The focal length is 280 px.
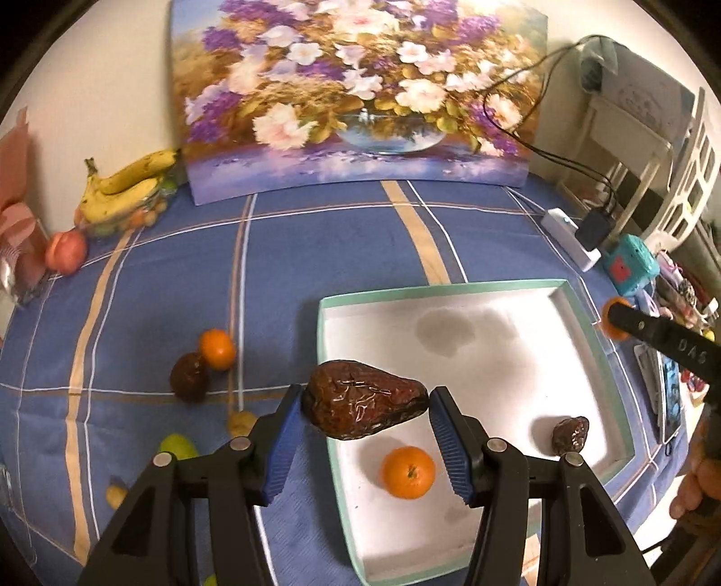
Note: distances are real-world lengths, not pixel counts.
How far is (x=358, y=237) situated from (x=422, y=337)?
139mm

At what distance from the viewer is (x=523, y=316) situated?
0.269 metres

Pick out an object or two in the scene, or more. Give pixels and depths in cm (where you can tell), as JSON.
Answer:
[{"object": "peach", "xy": [66, 251]}, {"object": "small dark fruit", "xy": [571, 435], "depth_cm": 16.8}, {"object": "green fruit", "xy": [178, 446], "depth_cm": 15.2}, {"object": "dark brown wrinkled avocado", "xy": [360, 401], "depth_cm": 10.2}]

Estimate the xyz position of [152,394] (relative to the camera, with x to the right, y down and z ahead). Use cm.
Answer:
(-19.8, 7.2, 19.5)

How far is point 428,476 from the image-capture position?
157 millimetres

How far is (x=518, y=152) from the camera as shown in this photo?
380mm

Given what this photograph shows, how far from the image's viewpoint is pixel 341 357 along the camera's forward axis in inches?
9.10

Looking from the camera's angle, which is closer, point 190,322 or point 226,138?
point 190,322

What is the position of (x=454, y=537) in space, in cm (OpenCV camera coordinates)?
(6.9, 17.0, 15.4)

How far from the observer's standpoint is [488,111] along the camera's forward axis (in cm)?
32.0

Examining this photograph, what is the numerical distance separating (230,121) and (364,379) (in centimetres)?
37.8

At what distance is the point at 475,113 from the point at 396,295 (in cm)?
34.6

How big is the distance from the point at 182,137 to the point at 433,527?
20.59 inches

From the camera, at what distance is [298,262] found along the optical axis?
0.931 feet

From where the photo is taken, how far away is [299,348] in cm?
23.5

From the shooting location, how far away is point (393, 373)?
227mm

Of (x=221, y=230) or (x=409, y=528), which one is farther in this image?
(x=221, y=230)

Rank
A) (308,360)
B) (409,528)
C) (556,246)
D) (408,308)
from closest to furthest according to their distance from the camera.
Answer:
(409,528) → (308,360) → (408,308) → (556,246)
